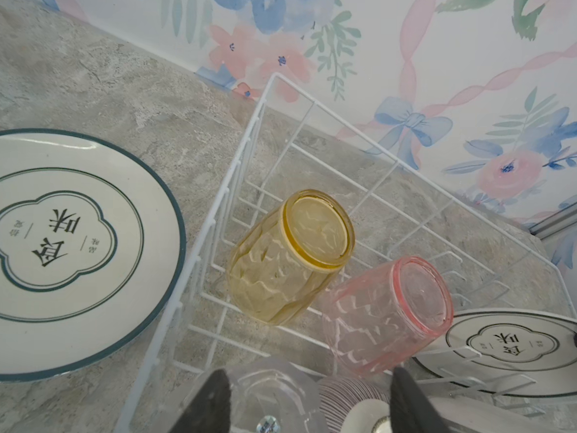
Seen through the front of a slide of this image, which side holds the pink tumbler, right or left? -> right
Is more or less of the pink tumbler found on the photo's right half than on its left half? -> more
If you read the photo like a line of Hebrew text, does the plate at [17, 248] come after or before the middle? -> after
